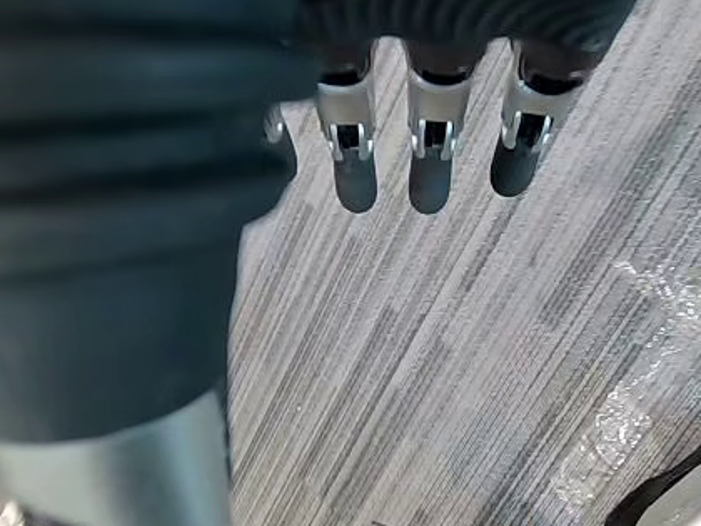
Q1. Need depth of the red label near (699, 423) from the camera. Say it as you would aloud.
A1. Not in the image.

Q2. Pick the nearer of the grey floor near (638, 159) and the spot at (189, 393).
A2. The spot at (189, 393).

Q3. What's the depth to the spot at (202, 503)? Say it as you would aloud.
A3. Seven centimetres.

